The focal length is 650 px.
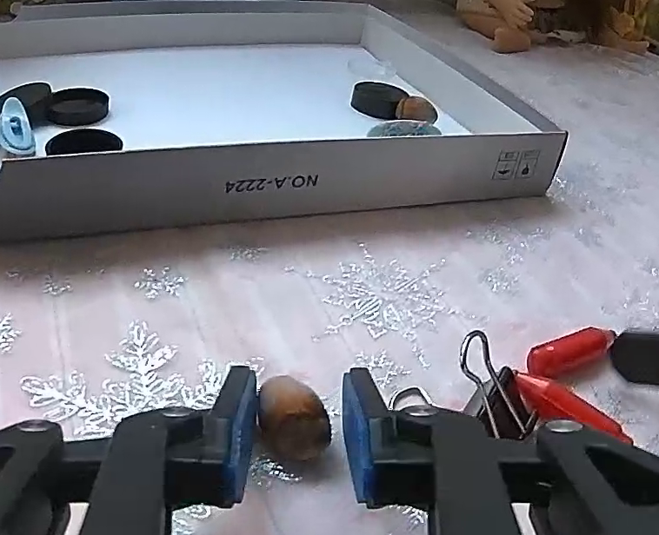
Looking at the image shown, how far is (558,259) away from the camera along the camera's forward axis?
272mm

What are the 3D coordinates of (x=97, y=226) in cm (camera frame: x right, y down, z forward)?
(-8.5, -1.5, 22.9)

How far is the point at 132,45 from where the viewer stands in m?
0.407

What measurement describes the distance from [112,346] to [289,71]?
10.49 inches

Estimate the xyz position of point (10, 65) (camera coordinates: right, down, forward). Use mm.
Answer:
(-203, -127, 364)

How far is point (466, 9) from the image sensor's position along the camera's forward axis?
58.5 cm

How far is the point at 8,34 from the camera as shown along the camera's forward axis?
0.368 metres

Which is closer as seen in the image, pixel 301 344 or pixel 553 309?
pixel 301 344

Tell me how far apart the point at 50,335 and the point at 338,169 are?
5.05 inches

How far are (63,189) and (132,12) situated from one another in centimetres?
23.8

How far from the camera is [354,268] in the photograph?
0.242 m

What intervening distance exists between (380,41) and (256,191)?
0.835 feet

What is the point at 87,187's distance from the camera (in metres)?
0.218

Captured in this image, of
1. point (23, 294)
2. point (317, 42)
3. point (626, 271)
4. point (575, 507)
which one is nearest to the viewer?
point (575, 507)

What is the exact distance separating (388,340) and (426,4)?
0.493 m

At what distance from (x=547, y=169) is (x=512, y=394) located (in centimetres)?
16.1

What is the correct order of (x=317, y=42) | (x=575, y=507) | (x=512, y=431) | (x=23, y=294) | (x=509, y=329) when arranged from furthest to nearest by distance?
(x=317, y=42) → (x=509, y=329) → (x=23, y=294) → (x=512, y=431) → (x=575, y=507)

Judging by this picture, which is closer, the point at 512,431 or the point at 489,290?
the point at 512,431

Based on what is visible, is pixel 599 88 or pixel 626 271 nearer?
pixel 626 271

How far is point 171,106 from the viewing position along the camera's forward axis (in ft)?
1.105

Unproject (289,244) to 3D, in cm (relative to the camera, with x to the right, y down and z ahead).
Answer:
(-1.5, -0.9, 24.8)

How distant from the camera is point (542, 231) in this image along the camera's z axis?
0.290 meters

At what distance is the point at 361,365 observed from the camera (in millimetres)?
202
